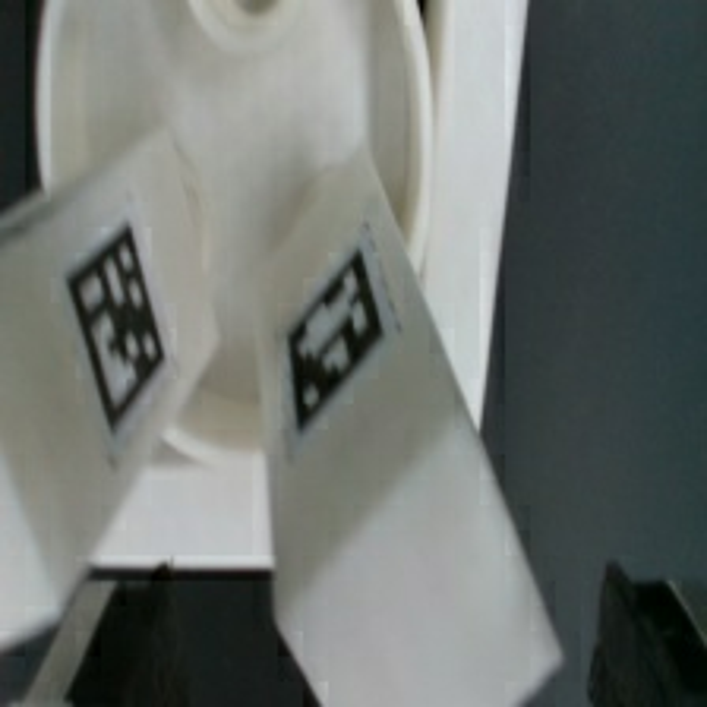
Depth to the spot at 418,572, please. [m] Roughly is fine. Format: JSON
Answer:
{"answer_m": 0.08}
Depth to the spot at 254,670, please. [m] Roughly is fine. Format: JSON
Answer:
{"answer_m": 0.20}
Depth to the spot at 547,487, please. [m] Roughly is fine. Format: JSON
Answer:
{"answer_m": 0.19}
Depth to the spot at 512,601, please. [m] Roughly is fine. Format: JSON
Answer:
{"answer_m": 0.08}
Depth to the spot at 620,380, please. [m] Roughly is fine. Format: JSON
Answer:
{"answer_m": 0.18}
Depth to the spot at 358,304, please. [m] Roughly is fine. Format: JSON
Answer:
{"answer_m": 0.10}
